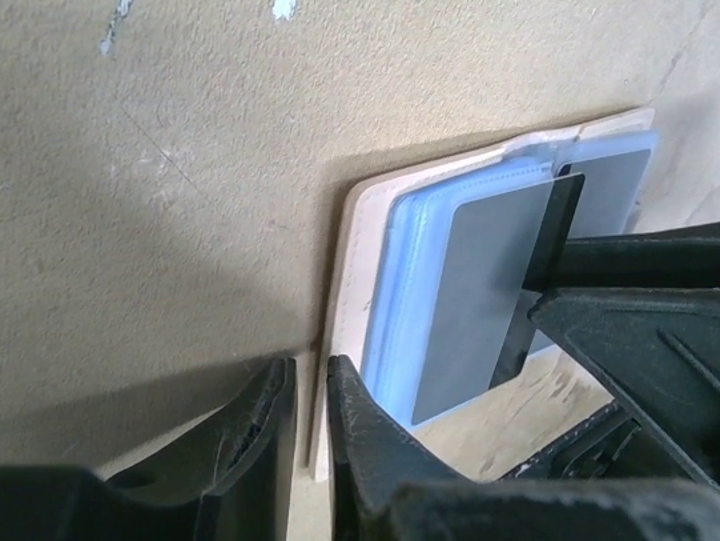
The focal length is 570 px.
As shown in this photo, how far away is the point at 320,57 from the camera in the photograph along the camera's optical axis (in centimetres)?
11.4

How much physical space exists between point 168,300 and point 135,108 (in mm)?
40

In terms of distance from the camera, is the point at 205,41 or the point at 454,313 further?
the point at 454,313

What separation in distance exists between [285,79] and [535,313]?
0.108 meters

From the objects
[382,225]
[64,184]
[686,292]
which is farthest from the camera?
[686,292]

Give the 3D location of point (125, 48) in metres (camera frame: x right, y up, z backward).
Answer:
(-0.037, 0.035, -0.089)

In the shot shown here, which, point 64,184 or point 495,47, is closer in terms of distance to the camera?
point 64,184

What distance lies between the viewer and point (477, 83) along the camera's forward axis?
0.151m

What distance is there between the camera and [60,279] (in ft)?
0.324

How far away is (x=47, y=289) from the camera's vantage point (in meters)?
0.098

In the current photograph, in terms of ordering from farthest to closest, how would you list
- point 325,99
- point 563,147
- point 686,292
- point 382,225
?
point 563,147 → point 686,292 → point 382,225 → point 325,99

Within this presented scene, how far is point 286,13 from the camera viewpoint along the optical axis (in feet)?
0.344

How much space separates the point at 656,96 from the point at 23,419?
24.1 centimetres

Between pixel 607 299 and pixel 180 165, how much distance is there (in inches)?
4.94

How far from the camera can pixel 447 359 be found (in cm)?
19.2

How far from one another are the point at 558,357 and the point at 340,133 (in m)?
0.218

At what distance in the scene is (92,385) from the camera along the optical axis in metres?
0.114

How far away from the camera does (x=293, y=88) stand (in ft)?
0.372

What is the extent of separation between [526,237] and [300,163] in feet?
0.303

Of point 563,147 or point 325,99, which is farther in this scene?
point 563,147

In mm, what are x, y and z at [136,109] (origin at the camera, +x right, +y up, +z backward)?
(-37, 27, -94)

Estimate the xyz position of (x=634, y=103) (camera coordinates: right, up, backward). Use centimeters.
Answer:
(10.4, 6.3, -22.0)

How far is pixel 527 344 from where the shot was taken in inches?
8.83
